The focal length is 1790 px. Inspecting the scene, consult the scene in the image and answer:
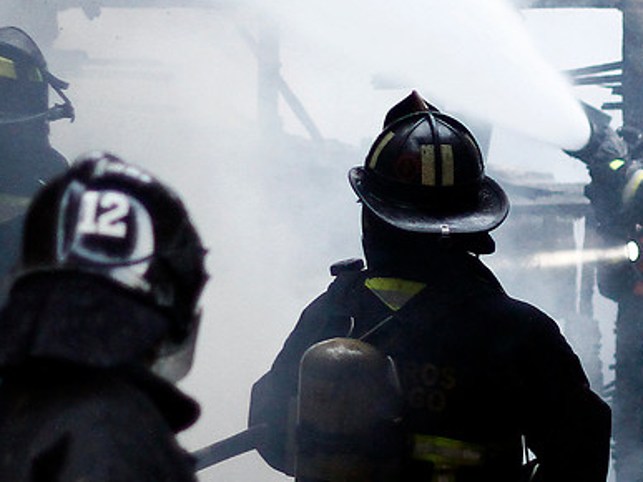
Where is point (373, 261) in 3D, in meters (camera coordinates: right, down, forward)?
(0.13, 0.05, 4.69)

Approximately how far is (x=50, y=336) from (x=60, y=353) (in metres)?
0.03

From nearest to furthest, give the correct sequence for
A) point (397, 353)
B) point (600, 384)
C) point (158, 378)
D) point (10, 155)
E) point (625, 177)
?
point (158, 378), point (397, 353), point (10, 155), point (625, 177), point (600, 384)

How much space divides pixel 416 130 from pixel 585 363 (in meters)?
9.14

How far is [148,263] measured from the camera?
234cm

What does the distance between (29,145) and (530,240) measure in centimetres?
729

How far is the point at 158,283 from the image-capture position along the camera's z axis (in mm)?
2366

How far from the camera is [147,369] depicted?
2.37m

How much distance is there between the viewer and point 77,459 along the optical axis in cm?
214

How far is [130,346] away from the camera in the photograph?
7.43 ft

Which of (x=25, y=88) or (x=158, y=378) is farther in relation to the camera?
(x=25, y=88)

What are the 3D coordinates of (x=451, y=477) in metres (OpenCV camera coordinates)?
(0.31, 0.56, 4.25)

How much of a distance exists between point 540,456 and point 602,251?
24.3 feet

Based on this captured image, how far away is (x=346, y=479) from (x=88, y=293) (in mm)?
1819

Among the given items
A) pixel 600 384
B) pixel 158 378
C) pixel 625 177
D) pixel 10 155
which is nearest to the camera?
pixel 158 378

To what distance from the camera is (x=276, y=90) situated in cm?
1314

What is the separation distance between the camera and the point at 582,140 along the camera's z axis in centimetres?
1024

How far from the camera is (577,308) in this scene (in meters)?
14.6

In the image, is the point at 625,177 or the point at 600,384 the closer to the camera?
the point at 625,177

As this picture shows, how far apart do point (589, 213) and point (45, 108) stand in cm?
677

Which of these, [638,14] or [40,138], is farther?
[638,14]

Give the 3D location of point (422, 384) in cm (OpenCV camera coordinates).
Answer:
(24, 34, 428)

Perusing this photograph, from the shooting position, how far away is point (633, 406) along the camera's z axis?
11.6m
